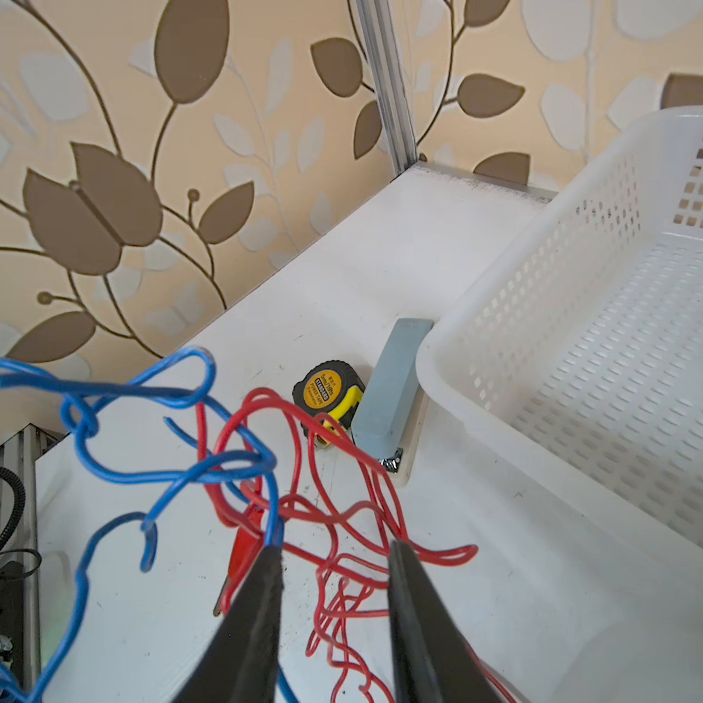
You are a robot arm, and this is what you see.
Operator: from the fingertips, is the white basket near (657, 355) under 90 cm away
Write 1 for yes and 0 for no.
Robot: 1
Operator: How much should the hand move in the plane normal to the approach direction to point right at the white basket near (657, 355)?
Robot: 26.7 cm right / 6.7 cm down
